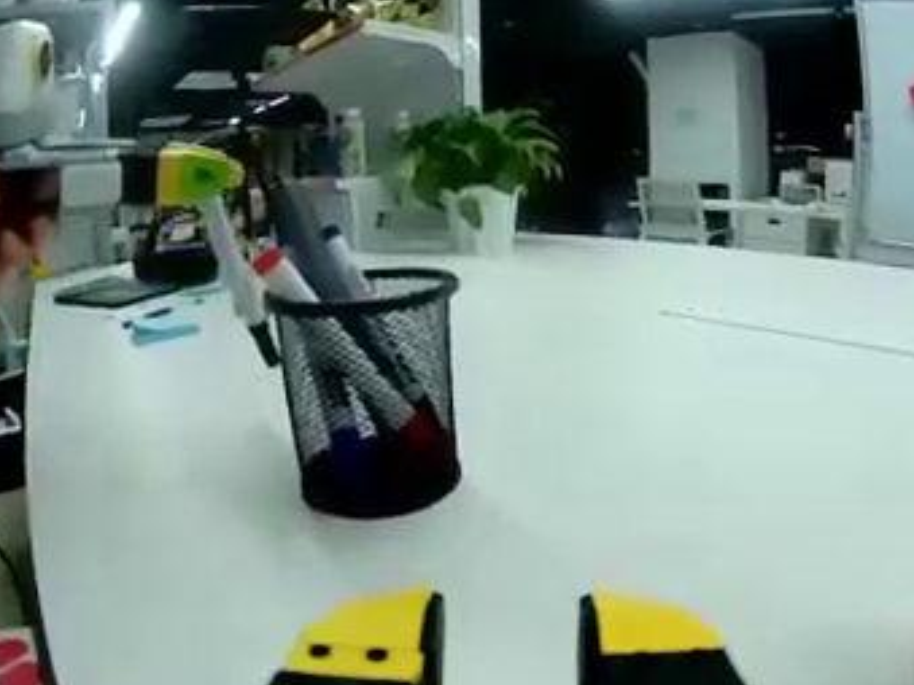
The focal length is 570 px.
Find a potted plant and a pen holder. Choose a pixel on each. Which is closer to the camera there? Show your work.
Potted plant: pixel (470, 160), depth ≈ 104.7 cm
Pen holder: pixel (368, 386), depth ≈ 22.5 cm
Depths: 22.5 < 104.7
Closer: pen holder
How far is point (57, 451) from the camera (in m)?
0.278
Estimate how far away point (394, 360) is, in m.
0.226
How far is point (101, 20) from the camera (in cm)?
165.5
